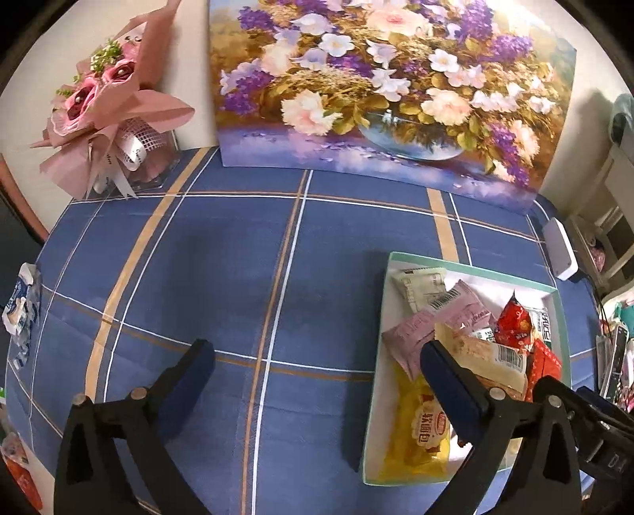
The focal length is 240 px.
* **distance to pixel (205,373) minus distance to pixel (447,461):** -45 mm.
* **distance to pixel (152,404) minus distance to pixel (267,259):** -221 mm.
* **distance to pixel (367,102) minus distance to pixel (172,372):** 197 mm.
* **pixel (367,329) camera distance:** 236 mm.
